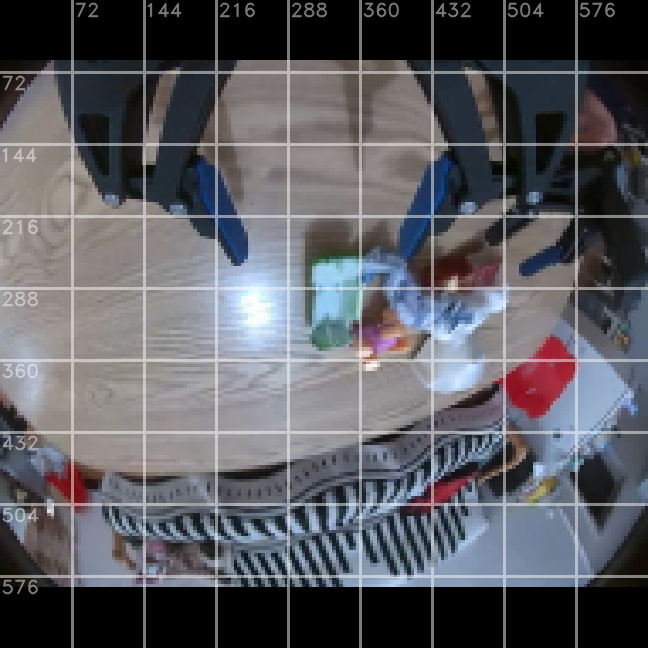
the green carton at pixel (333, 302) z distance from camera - 18 cm
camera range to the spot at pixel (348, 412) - 30 cm
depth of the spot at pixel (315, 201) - 15 cm
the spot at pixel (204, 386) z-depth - 21 cm
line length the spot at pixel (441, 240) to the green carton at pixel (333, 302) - 11 cm
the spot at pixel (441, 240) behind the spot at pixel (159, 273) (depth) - 5 cm
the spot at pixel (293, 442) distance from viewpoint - 30 cm
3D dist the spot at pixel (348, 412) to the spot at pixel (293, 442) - 8 cm
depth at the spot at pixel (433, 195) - 7 cm
